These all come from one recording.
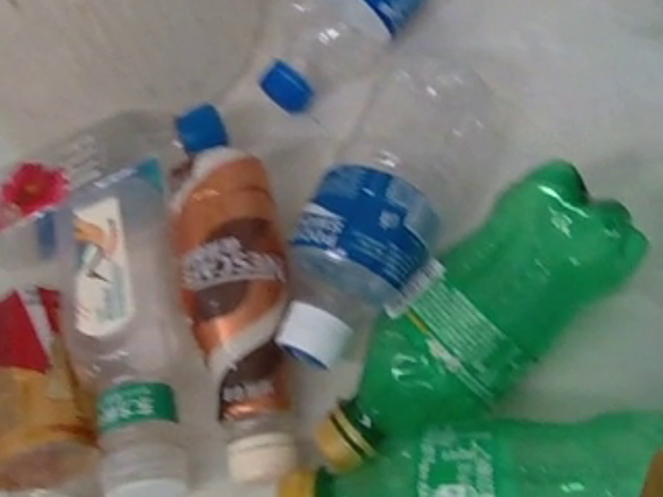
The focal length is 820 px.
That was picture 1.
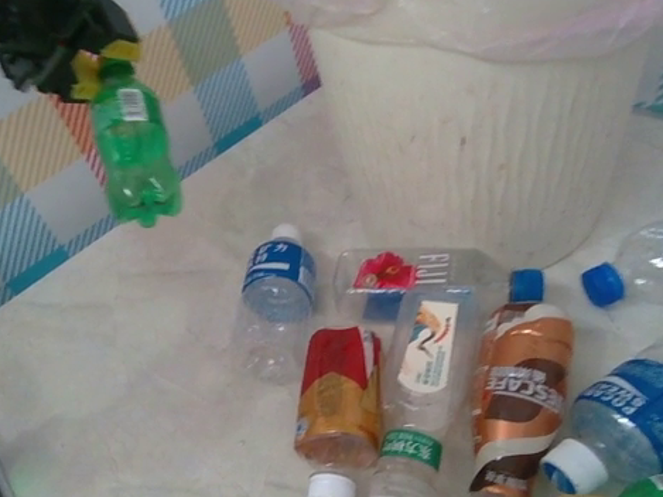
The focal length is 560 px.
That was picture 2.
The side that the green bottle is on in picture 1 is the right.
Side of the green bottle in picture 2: left.
